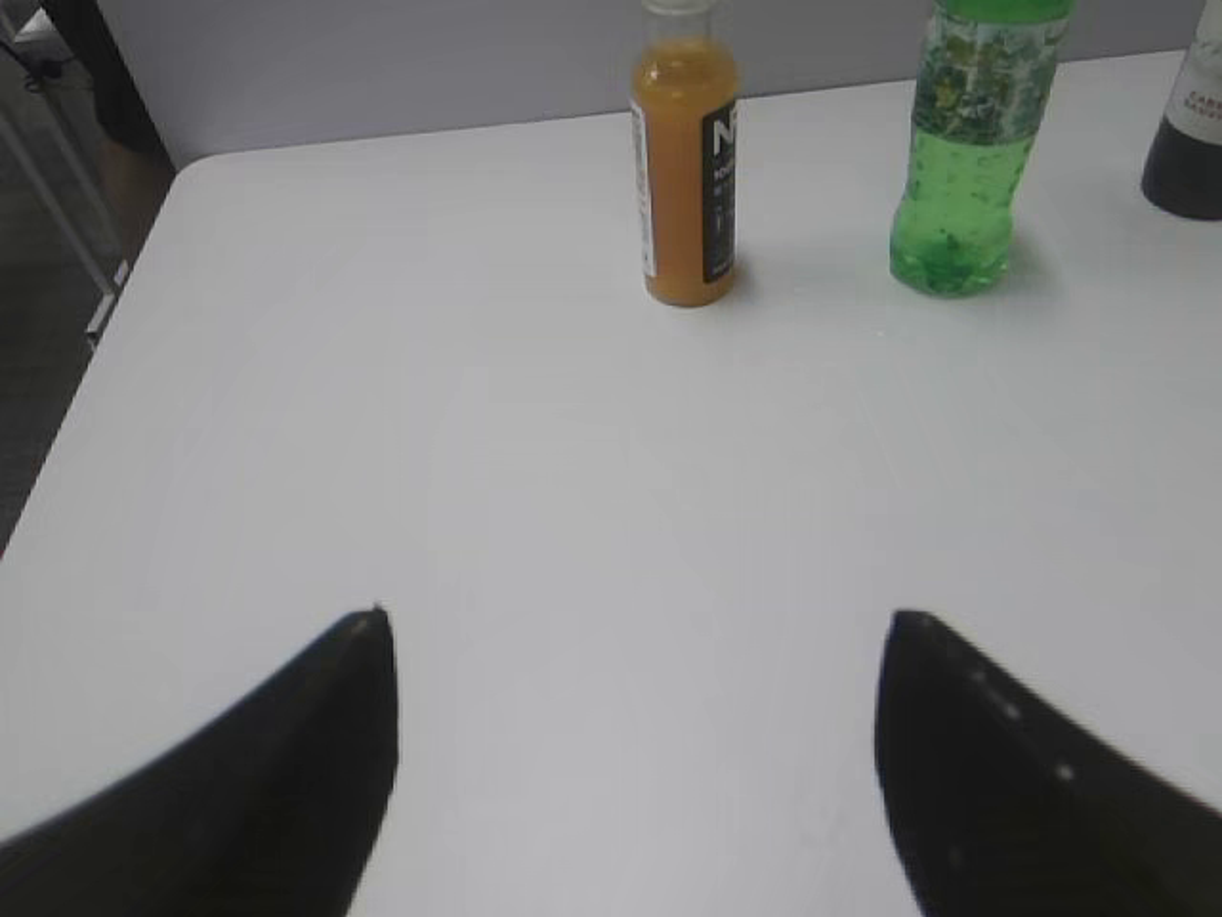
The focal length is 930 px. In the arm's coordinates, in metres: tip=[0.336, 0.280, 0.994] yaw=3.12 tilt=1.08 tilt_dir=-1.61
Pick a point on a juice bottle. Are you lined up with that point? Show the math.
Juice bottle: at (684, 81)
Spot straight below the gripper: below the image
Gap right in the image ≈ 0.027 m
Gap up in the image ≈ 0.322 m
Image right, in the arm's axes = (cos(yaw), sin(yaw)) = (cos(3.12), sin(3.12)) = (-1.000, 0.022)
Image up, in the arm's axes = (-sin(yaw), cos(yaw)) = (-0.022, -1.000)
Move = gap right * image right + gap up * image up = 0.027 * (-1.000, 0.022) + 0.322 * (-0.022, -1.000) = (-0.034, -0.321) m
Goal = tip + move = (0.336, 0.280) + (-0.034, -0.321) = (0.302, -0.041) m
Length of the move = sqrt((-0.034)^2 + (-0.321)^2) = 0.323 m
Lined up (within 0.02 m)? 0.323 >= 0.02, so no
